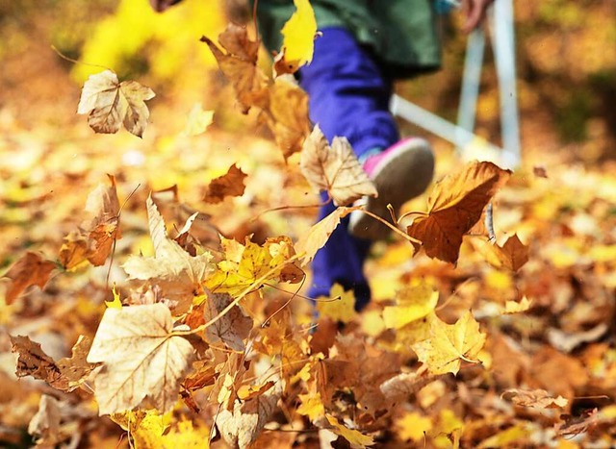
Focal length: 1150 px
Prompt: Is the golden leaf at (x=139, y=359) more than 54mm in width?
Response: Yep

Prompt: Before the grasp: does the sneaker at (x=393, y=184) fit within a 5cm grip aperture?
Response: Nope

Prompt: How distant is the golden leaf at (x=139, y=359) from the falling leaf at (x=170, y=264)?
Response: ~13.4cm

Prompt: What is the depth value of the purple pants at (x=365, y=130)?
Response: Its depth is about 192.2cm.

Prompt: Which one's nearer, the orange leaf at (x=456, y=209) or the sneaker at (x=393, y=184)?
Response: The orange leaf, by the look of it.

